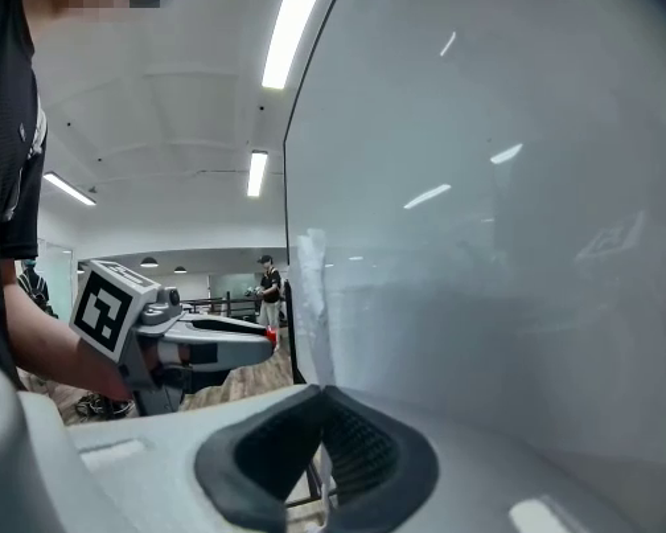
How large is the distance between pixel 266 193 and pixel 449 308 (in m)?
4.24

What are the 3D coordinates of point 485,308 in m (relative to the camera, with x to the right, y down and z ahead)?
(0.095, 0.024, 0.106)

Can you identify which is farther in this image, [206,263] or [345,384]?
[206,263]

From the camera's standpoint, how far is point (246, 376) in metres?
2.40

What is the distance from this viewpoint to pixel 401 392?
0.17 metres

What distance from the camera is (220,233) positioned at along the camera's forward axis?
362.9cm

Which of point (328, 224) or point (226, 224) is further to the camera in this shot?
point (226, 224)

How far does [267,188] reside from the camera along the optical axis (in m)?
3.82

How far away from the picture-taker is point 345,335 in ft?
0.95

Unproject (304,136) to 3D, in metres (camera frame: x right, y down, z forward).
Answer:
(-0.073, -0.351, 0.493)

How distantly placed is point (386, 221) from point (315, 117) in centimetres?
37.4

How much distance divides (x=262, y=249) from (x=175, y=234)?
1826 mm

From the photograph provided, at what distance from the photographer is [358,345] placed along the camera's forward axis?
0.827ft

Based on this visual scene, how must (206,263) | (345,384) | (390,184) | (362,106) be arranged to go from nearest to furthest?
(390,184) < (362,106) < (345,384) < (206,263)

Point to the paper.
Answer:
[312,306]

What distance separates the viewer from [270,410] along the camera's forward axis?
0.221 feet

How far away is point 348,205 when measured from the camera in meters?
0.28

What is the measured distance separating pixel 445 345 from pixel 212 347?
0.19 metres
